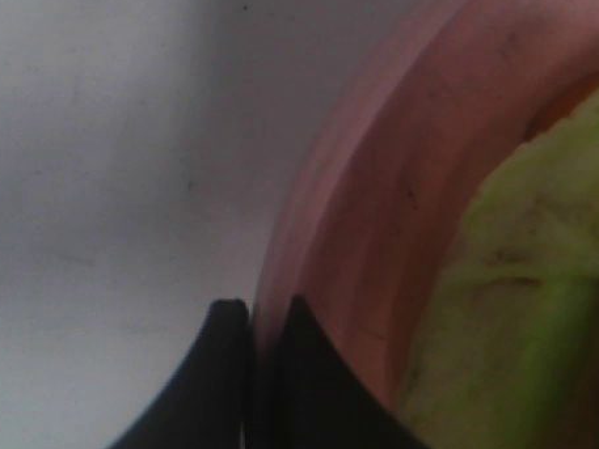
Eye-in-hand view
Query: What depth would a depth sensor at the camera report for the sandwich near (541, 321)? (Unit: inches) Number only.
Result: 5.1
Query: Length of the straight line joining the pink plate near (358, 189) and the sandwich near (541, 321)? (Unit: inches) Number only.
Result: 1.7
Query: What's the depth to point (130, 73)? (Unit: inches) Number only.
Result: 5.7
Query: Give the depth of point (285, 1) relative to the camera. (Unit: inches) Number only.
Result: 6.0
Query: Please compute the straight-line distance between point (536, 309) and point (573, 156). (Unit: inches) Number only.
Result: 1.2
